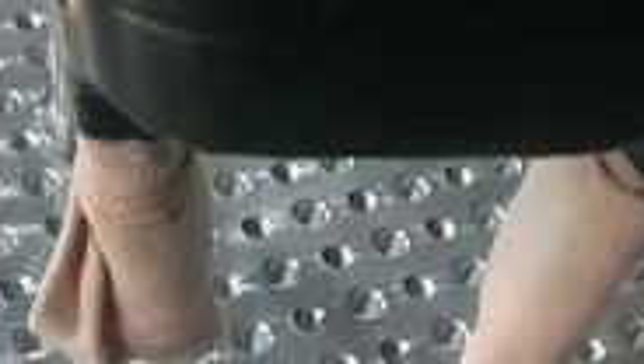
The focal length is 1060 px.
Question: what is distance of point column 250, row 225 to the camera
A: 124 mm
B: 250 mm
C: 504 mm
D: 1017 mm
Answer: B

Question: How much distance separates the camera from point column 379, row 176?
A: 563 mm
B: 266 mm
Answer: B

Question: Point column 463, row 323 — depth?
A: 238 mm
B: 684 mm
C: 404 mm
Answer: A

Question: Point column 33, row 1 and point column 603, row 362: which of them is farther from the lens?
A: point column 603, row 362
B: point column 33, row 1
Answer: B

